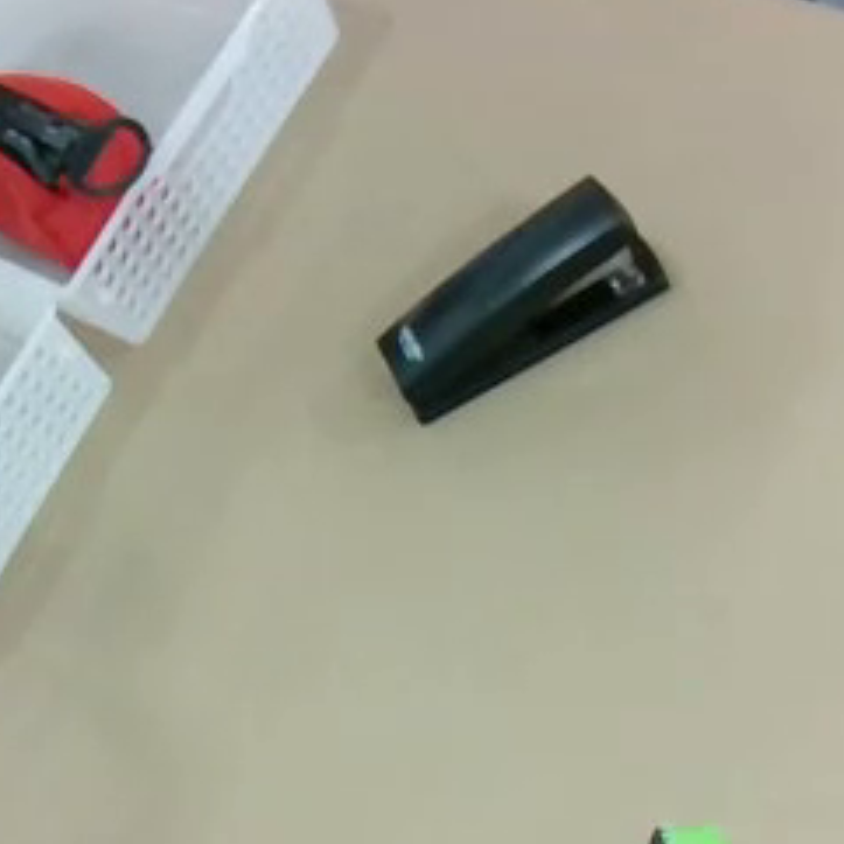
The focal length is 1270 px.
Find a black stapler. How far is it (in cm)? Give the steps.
Location: (569, 271)
Endpoints: (399, 383), (632, 228)
Size in pixels = sqrt((632 - 399)^2 + (383 - 228)^2) = 280 px
Physical size ≈ 11.0 cm
Depth = focal length * physical size / size in pixels = 1270 * 11.0 / 280 = 49.9 cm
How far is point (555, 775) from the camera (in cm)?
45.7
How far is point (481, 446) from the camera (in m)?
0.514
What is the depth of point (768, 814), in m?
0.423
